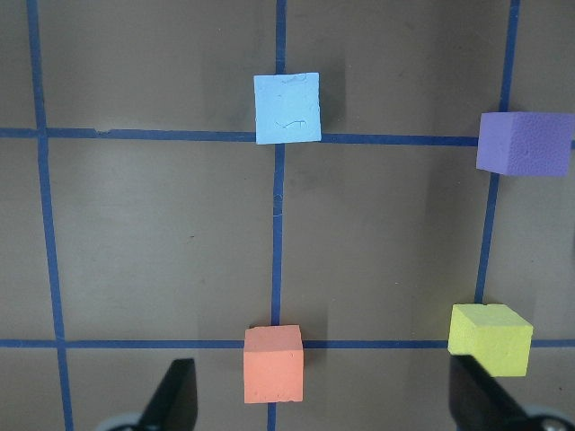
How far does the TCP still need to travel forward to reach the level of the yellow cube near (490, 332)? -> About 26.5 centimetres along the axis.
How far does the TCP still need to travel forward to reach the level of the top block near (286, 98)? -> About 23.2 centimetres along the axis.
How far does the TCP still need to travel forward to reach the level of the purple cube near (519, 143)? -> About 24.2 centimetres along the axis.
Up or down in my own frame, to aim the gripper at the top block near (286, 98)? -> For pointing at the top block near (286, 98), the required vertical shift in the gripper frame is up.
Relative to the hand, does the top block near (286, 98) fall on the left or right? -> Easy: left.
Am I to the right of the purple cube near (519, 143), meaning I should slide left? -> No
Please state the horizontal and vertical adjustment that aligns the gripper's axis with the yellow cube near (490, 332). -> The sideways and vertical offset from the gripper's axis to the yellow cube near (490, 332) is 19.5 centimetres to the right and 9.4 centimetres down.
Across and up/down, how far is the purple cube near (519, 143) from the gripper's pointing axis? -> Move the gripper 20.2 centimetres to the right and 9.9 centimetres up.
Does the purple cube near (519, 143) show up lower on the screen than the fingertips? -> No.
